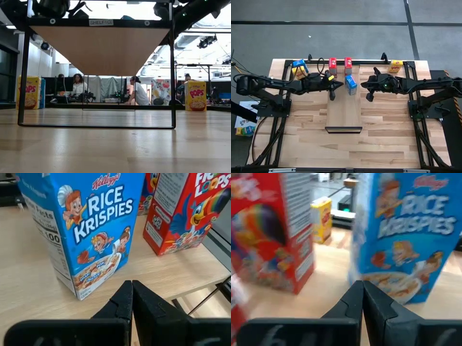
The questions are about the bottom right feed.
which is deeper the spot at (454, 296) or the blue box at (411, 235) The spot at (454, 296) is deeper.
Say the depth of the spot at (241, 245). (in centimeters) 12.0 cm from the camera.
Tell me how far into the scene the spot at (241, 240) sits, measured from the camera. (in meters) Roughly 0.117 m from the viewpoint.
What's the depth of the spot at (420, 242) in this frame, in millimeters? The depth is 108 mm.
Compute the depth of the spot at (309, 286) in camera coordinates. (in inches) Roughly 6.4 in from the viewpoint.
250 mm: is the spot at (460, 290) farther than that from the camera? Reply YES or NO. NO
